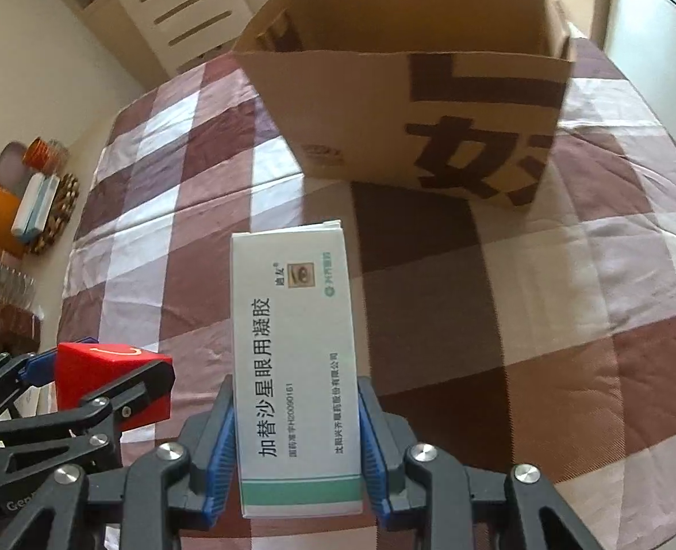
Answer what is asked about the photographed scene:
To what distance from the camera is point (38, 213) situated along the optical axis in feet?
1.49

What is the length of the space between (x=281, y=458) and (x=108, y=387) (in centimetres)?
9.1

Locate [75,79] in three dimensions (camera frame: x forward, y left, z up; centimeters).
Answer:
(79.6, 84.1, 67.6)

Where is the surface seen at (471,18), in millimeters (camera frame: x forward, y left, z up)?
(245, -130, 234)

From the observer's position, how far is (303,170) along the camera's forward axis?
350 mm

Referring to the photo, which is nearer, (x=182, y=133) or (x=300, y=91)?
(x=300, y=91)

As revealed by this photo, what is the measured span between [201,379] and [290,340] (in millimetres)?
242

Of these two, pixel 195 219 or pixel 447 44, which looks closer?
pixel 447 44

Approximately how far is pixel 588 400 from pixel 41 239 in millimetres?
774

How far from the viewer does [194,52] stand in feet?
3.24

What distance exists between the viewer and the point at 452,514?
2.27 inches

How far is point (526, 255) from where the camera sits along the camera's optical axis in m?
0.27

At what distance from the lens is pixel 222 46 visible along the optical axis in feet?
3.32

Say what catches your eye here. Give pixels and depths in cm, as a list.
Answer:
- white medicine carton (297, 371): 9.9 cm
- open brown cardboard box (418, 123): 22.4 cm

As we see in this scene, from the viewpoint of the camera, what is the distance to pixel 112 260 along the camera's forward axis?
396mm

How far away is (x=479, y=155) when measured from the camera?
23.4 centimetres

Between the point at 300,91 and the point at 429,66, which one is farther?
the point at 300,91

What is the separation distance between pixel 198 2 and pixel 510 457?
4.374 ft
